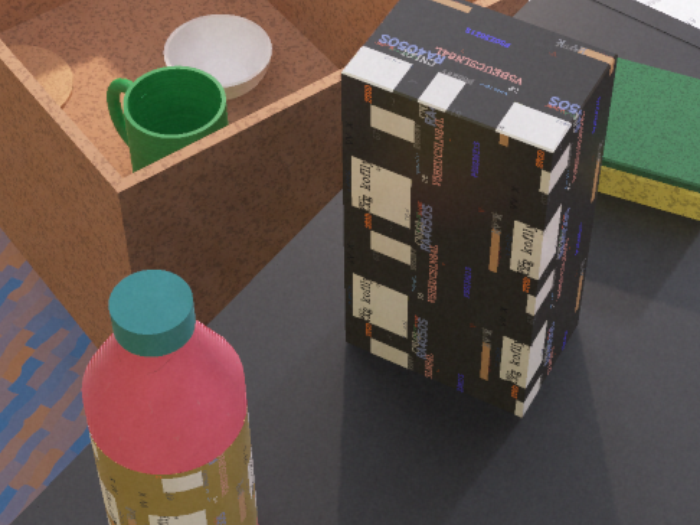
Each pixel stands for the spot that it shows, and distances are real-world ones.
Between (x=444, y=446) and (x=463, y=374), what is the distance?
34 millimetres

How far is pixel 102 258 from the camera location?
108.0 centimetres

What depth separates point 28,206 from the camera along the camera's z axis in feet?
3.852

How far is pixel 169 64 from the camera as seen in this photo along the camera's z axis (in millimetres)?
1329

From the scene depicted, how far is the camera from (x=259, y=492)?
762mm

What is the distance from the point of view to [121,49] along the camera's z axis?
54.58 inches

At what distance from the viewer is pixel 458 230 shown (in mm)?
716

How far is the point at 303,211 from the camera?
1108 millimetres

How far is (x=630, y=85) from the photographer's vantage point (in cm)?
88.9

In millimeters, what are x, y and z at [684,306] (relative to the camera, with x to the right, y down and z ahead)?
(159, 21, 828)

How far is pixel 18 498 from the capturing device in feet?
3.667

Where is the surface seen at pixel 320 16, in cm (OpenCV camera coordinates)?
(-2.3, -18.9, 135.5)

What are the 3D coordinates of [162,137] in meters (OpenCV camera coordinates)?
(-0.127, -0.084, 1.185)
